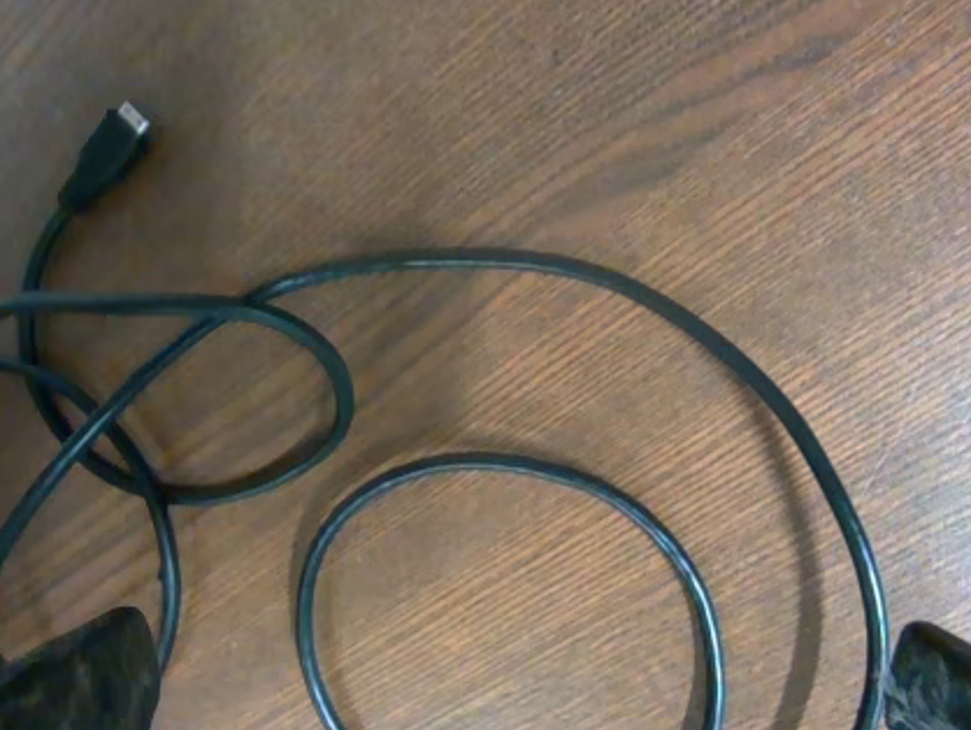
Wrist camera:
**Question:** Along the tool's pointing axis, how far past the tip is the black plug @ (112, 147) (cm)?
**Answer:** Roughly 19.5 cm ahead of the tips.

**Question:** need to line up on the black plug @ (112, 147), how much each way
In cm, please.
**Answer:** Roughly 14.4 cm left and 4.0 cm up.

